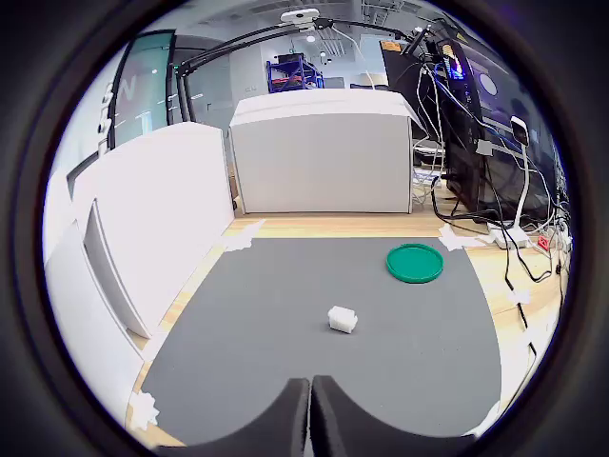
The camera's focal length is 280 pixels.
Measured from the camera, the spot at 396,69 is 54.5 centimetres away.
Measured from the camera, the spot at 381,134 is 41.8 centimetres away.
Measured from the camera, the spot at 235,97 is 420.2 centimetres away.
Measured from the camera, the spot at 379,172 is 45.7 centimetres away.
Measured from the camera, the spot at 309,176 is 49.1 centimetres away.
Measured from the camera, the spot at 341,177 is 48.0 centimetres away.
